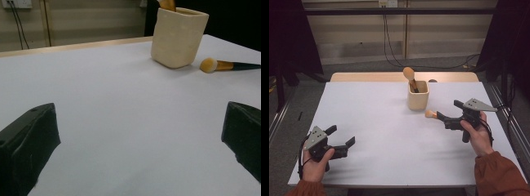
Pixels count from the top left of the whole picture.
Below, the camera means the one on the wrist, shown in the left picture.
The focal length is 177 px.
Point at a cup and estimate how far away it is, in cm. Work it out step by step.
Location: (178, 37)
Endpoints: (154, 28), (199, 43)
Size in the image = √((199 - 154)² + (43 - 28)²) = 47 px
Actual size ≈ 9.8 cm
Depth = focal length × actual size / size in the image = 177 × 9.8 / 47 = 36.9 cm
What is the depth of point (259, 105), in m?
0.296
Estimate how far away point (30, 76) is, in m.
0.302
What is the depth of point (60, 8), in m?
1.352
